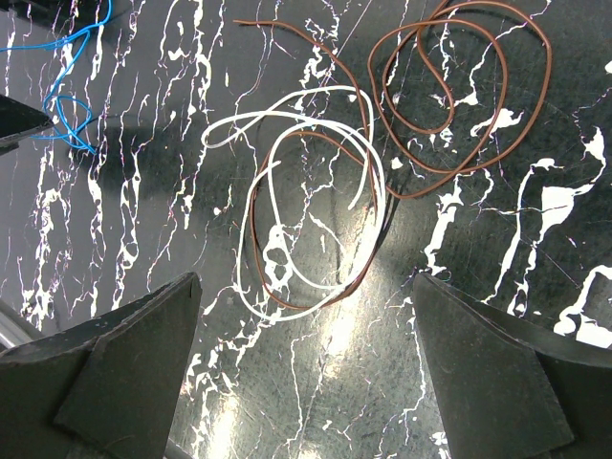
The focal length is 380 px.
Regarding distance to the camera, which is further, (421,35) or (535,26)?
(421,35)

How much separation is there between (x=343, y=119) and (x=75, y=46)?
31.1cm

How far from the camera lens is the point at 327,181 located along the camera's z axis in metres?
0.231

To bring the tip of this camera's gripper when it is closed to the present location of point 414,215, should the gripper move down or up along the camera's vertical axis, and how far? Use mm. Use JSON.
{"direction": "up", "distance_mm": 29}

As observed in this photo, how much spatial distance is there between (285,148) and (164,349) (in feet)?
0.537

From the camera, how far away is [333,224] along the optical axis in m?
0.230

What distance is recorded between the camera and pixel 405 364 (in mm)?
209

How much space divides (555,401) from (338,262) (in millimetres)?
167

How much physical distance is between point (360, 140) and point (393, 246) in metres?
0.065

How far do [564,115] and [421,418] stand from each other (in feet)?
0.556

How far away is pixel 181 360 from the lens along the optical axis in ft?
0.413

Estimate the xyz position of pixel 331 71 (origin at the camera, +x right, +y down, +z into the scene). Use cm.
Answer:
(1.3, -9.9, 22.8)

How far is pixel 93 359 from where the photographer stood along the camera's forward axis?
0.075 metres

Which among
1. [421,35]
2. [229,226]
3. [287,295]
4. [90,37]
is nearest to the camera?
[421,35]

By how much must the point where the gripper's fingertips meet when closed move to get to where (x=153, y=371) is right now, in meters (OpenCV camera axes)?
(-0.042, 0.019, -0.045)

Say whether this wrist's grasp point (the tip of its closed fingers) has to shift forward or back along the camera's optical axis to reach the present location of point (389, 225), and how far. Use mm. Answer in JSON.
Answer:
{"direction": "forward", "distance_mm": 63}

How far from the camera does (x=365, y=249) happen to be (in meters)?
0.219

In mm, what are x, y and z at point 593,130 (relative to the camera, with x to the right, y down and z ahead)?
(126, -46, 165)

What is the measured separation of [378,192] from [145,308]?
14.6 cm

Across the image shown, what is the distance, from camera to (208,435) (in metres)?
0.287

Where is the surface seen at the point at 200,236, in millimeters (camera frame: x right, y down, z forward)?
(-83, 2, 285)

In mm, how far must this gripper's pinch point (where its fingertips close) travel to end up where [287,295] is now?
101

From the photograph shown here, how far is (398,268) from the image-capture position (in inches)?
8.27

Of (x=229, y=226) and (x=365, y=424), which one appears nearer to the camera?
(x=365, y=424)

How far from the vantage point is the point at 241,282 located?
0.874 ft

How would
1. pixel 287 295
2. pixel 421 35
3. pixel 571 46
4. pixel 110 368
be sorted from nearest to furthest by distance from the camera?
pixel 110 368 → pixel 571 46 → pixel 421 35 → pixel 287 295
